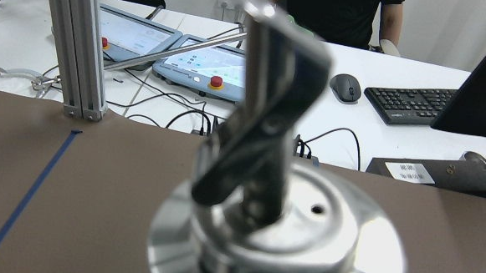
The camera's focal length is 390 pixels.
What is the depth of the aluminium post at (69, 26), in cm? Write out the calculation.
Real span ≈ 6.5 cm
Edges: (53, 28), (98, 25)
Span in the image = √((98 - 53)² + (28 - 25)²) = 45 px
Depth = focal length · real span / span in the image = 390 · 6.5 / 45 = 56.3 cm
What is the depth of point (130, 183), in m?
0.573
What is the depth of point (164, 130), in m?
0.668
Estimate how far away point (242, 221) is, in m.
0.156
